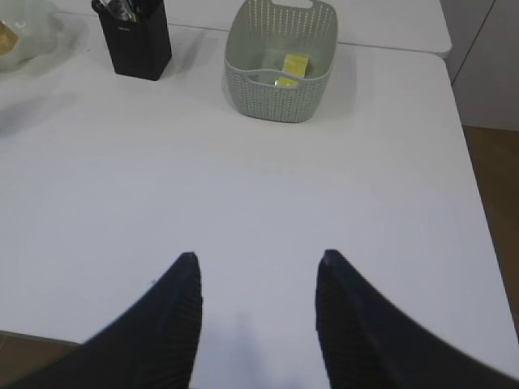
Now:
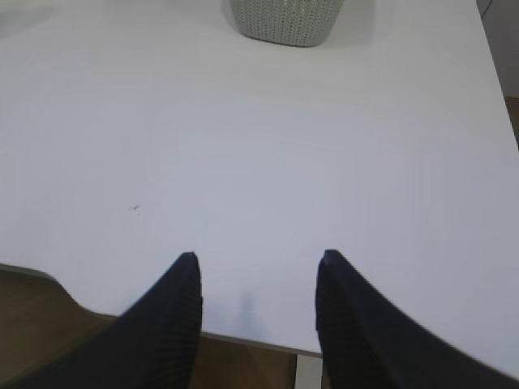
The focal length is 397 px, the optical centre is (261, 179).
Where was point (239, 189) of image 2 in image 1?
[242, 259]
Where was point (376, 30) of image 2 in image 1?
[358, 102]
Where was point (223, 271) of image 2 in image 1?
[230, 338]
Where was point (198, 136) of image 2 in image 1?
[204, 211]
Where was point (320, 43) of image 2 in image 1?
[309, 118]
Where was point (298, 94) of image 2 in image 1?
[290, 167]
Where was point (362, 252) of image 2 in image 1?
hidden
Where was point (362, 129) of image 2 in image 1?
[347, 198]
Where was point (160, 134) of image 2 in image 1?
[171, 211]
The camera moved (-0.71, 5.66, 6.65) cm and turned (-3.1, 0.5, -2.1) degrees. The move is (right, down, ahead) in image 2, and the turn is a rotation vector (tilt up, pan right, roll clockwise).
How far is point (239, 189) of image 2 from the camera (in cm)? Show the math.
Match in image 1: (242, 259)
Lens distortion: small
Corrected for the turn = (242, 259) rotated by (3.1, -0.5, 2.1) degrees = (236, 236)
Disparity in y = 236 - 189 = 47 px
Pixels from centre = 236 - 179 = 57 px
Depth = (focal length · move down - pixels from centre · move ahead) / disparity = (397 · 5.66 - 57 · 6.65) / 47 = (2247.02 - 379.05) / 47 = 1867.97 / 47 = 39.7 cm
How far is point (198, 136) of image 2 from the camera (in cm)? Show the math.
Match in image 1: (204, 211)
Lens distortion: small
Corrected for the turn = (204, 211) rotated by (3.1, -0.5, 2.1) degrees = (200, 187)
Disparity in y = 187 - 136 = 51 px
Pixels from centre = 187 - 179 = 8 px
Depth = (focal length · move down - pixels from centre · move ahead) / disparity = (397 · 5.66 - 8 · 6.65) / 51 = (2247.02 - 53.2) / 51 = 2193.82 / 51 = 43.0 cm
